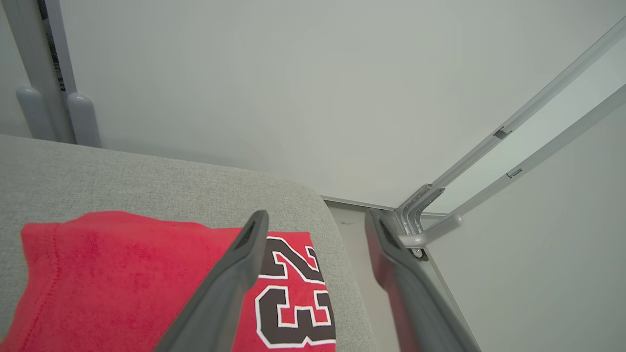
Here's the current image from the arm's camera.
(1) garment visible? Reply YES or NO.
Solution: YES
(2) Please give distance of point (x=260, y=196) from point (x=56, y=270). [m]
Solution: roughly 0.20 m
